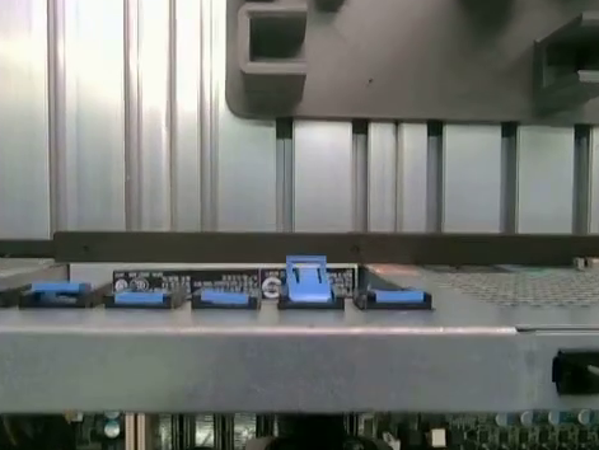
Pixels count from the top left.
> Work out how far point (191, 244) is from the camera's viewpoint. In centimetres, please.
24.5 centimeters
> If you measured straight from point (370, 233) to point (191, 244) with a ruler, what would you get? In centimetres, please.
8.9 centimeters
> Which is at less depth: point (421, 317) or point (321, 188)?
Point (421, 317)
